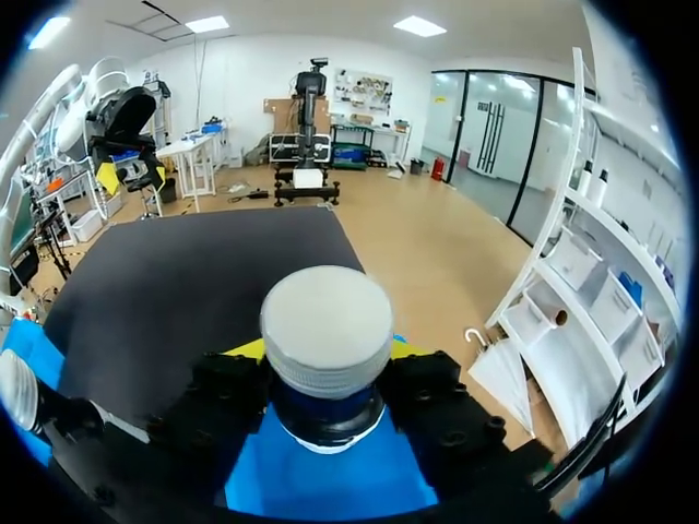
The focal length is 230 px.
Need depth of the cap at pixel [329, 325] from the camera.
67 millimeters

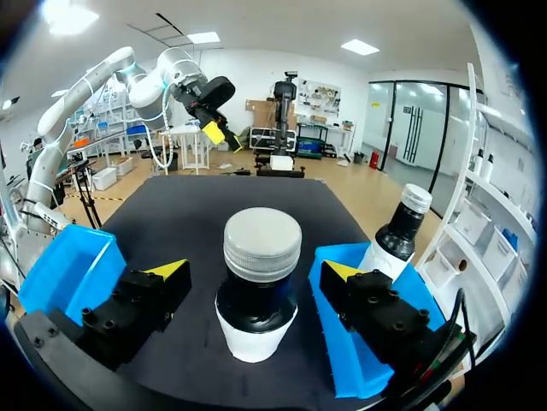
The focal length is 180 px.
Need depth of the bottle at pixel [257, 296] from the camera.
88 millimeters

